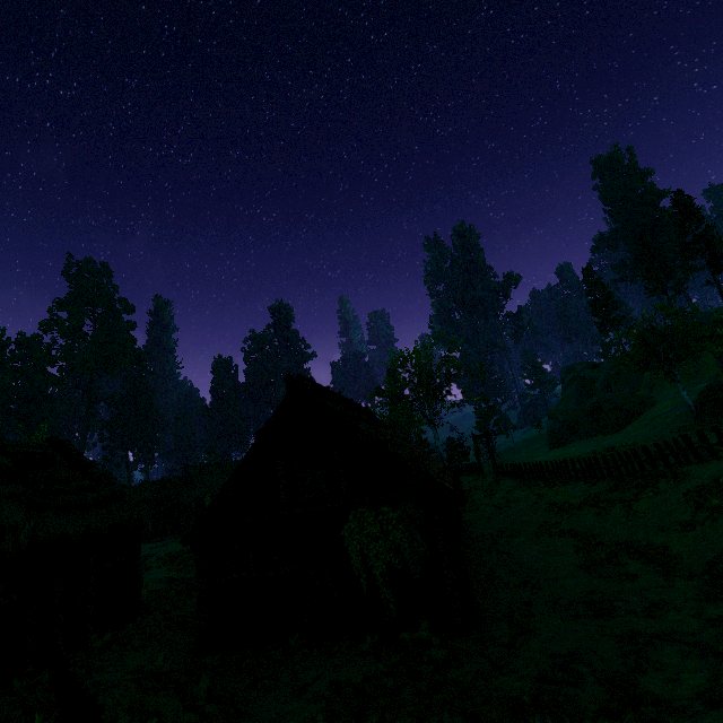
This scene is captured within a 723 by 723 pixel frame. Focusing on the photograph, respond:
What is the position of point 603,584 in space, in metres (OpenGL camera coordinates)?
(7.35, -6.76, -10.96)

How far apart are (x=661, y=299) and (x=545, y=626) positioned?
79.5m

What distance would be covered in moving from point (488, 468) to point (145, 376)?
7194 cm

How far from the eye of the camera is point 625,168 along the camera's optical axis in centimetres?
7156

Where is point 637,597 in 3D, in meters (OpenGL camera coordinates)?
(7.51, -6.40, -9.83)

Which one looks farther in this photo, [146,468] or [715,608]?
[146,468]

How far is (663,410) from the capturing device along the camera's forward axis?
37281 millimetres

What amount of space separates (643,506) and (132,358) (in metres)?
83.9

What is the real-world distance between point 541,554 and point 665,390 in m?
41.3

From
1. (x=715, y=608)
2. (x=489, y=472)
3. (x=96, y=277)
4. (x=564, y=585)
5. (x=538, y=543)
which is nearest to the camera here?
(x=715, y=608)

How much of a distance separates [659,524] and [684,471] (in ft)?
10.0

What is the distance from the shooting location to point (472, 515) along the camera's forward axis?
78.0 ft

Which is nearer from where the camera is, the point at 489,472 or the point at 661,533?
the point at 661,533

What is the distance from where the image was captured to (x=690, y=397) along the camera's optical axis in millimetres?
37125

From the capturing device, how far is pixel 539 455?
4503 cm

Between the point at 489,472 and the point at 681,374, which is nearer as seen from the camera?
the point at 489,472

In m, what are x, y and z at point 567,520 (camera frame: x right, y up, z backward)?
(10.31, -7.94, -18.08)

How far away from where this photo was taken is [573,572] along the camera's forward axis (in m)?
12.3

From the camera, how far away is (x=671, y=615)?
866cm

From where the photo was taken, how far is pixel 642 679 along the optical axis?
669 cm

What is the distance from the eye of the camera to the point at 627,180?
234 feet

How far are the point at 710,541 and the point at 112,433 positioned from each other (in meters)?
84.7

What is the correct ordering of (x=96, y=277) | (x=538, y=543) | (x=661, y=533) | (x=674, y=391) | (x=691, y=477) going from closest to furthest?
(x=661, y=533)
(x=691, y=477)
(x=538, y=543)
(x=674, y=391)
(x=96, y=277)
